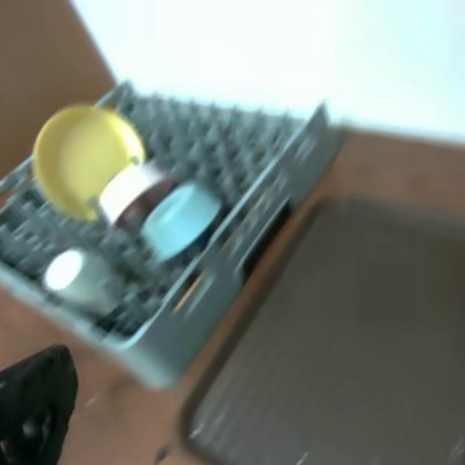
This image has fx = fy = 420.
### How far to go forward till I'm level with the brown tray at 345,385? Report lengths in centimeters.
The along-axis distance from the fingertips to the brown tray at 345,385 works out to 27.5 centimeters.

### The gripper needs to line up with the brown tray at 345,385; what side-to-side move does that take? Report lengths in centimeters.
Centering the tool tip on the brown tray at 345,385 calls for a sideways translation of 7.4 centimeters right.

